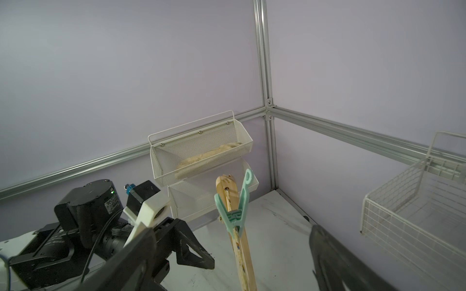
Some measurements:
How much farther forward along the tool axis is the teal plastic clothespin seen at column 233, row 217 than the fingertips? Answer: Approx. 5.5 centimetres.
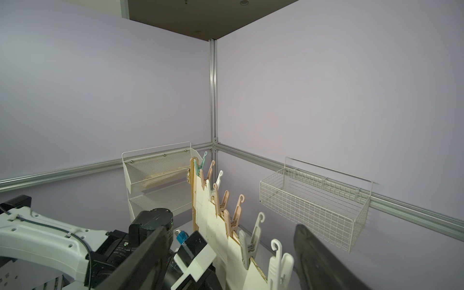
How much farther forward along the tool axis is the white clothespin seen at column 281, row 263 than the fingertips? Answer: Approx. 4.5 centimetres.
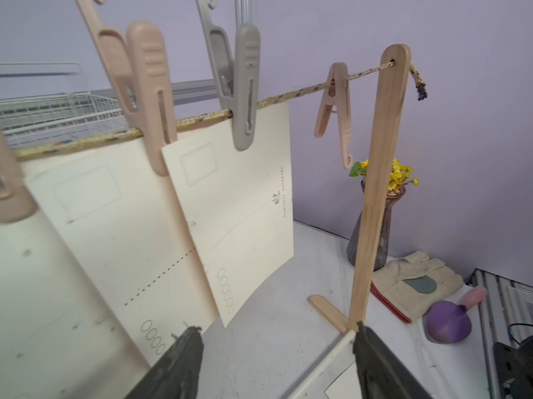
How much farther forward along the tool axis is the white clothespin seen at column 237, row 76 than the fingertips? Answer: Approx. 7.5 centimetres.
